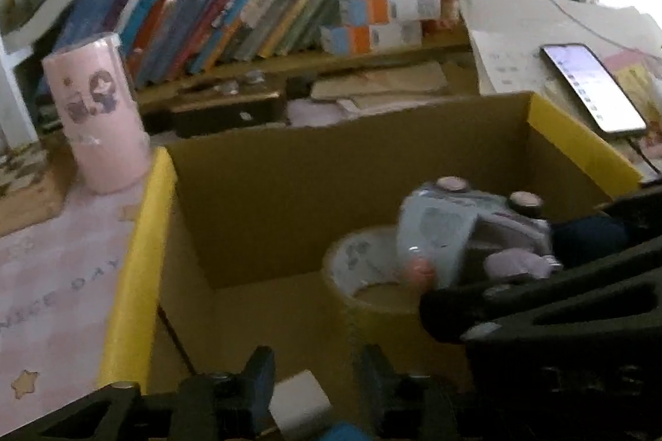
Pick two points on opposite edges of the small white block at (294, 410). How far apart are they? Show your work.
Real span ≈ 2.9 cm
Endpoints: (273, 421), (327, 395)
Span in pixels = √((327 − 273)² + (421 − 395)²) = 60 px
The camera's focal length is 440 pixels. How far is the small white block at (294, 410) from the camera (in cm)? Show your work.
Depth = focal length × real span ÷ span in pixels = 440 × 2.9 ÷ 60 = 21.3 cm
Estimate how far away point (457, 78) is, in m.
0.563
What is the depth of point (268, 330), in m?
0.277
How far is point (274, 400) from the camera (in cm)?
20.8
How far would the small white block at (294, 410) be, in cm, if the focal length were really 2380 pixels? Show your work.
Depth = focal length × real span ÷ span in pixels = 2380 × 2.9 ÷ 60 = 115.0 cm
